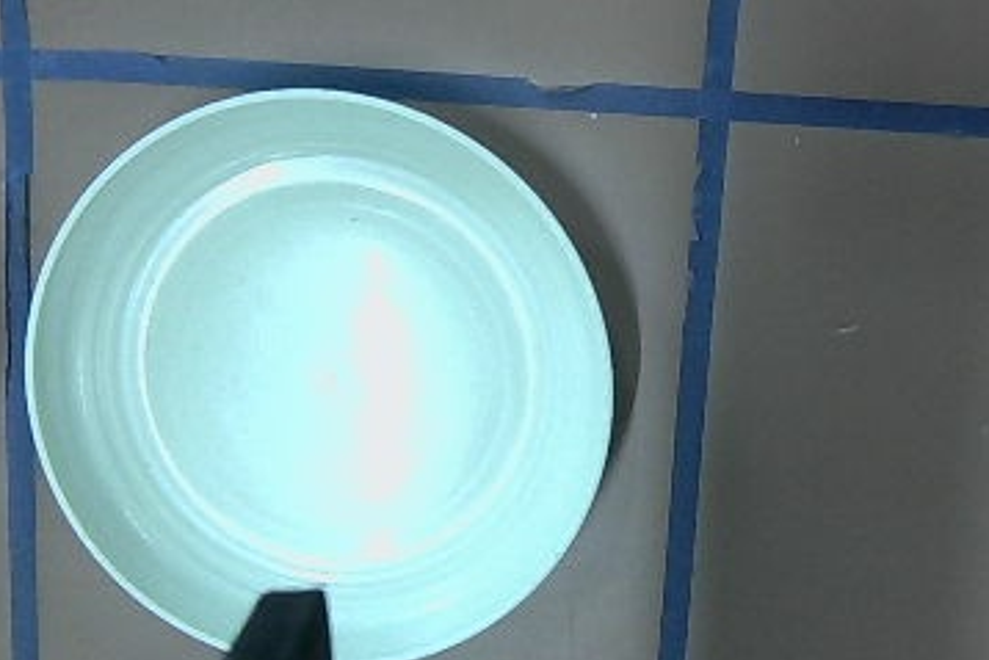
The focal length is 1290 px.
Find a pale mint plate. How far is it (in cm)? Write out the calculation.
Location: (316, 346)
Edge pixels: (31, 327), (608, 426)
Apparent size = sqrt((608 - 31)^2 + (426 - 327)^2) = 585 px
True size ≈ 19.4 cm
Depth = focal length * true size / apparent size = 1290 * 19.4 / 585 = 42.8 cm
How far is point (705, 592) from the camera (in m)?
0.46
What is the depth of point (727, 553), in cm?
45.8
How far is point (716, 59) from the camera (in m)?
0.43
